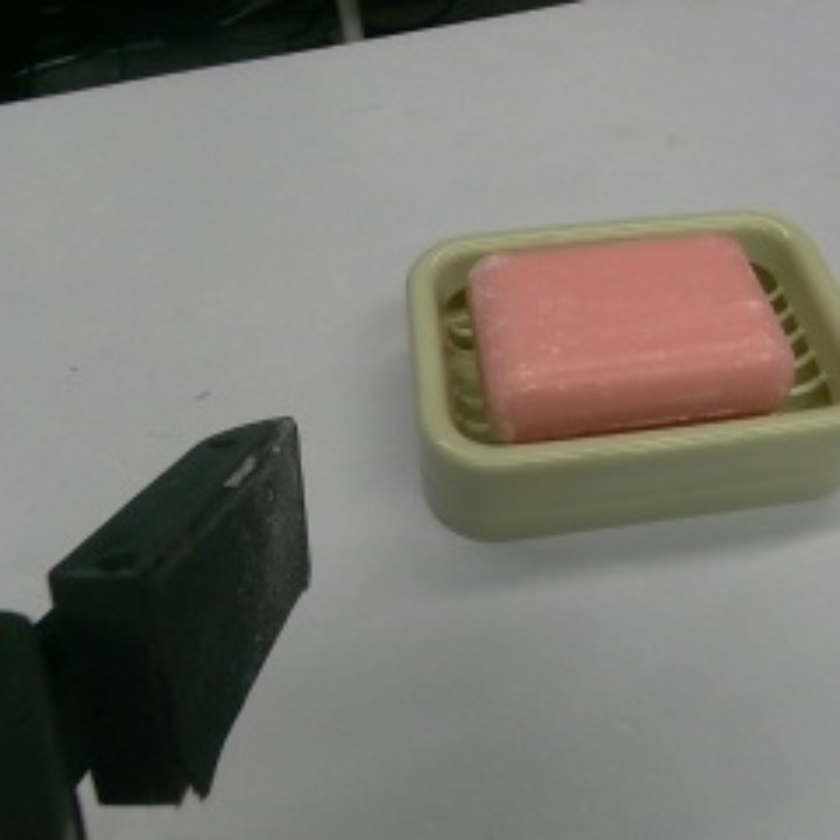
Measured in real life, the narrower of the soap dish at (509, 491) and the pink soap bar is the pink soap bar.
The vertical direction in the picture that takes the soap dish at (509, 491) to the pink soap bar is up.
